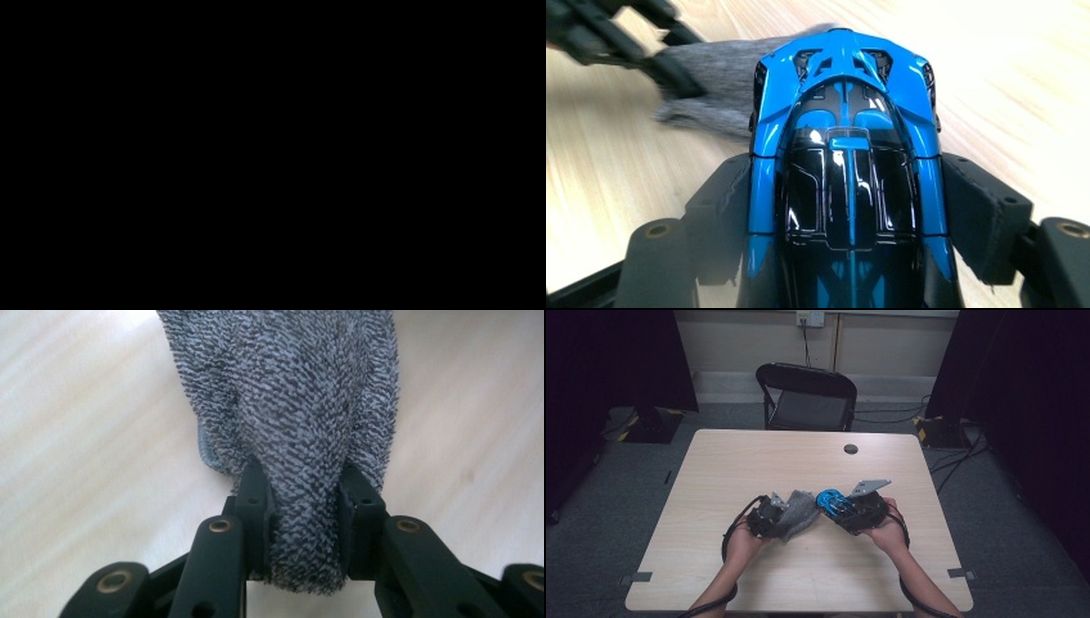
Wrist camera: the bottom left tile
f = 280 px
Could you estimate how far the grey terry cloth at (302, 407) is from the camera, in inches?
3.3 in
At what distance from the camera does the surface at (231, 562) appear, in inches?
2.3 in
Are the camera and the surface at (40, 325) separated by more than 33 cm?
No
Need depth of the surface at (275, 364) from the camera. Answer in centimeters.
8.3 cm
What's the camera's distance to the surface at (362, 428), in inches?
3.9 in
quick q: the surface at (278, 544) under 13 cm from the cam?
Yes
